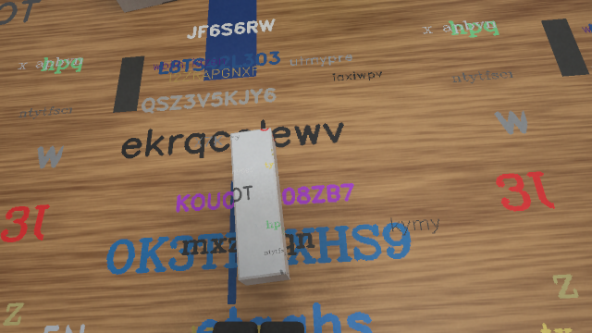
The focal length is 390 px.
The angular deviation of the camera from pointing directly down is 24 deg.
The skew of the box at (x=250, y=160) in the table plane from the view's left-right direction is 83 deg.
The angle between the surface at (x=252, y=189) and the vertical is 90 deg.
